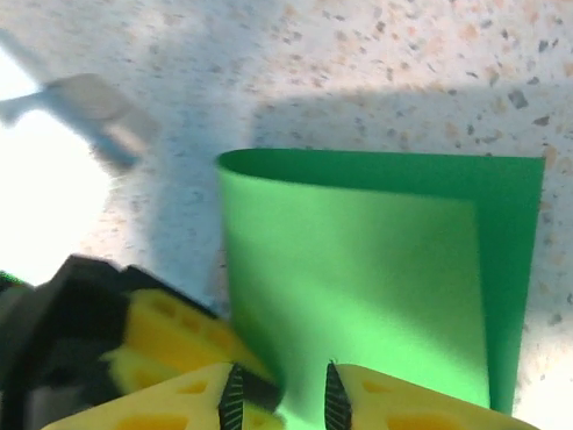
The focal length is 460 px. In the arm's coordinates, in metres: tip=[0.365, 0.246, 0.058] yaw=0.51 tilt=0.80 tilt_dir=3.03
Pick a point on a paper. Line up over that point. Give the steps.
Paper: pixel (370, 271)
Where the gripper would land: (384, 337)
Offset right in the picture ≈ -0.002 m
Offset up in the picture ≈ 0.018 m
Picture right, in the arm's axes = (cos(yaw), sin(yaw)) = (cos(0.51), sin(0.51)) = (0.873, 0.488)
Picture up, in the arm's axes = (-sin(yaw), cos(yaw)) = (-0.488, 0.873)
Move = offset right · picture right + offset up · picture up = -0.002 · (0.873, 0.488) + 0.018 · (-0.488, 0.873) = (-0.011, 0.015) m
New position = tip + move = (0.365, 0.246) + (-0.011, 0.015) = (0.354, 0.261) m
Distance to move = √((-0.011)² + 0.015²) = 0.019 m
Lined up already (within 0.02 m)? 0.019 < 0.02, so yes
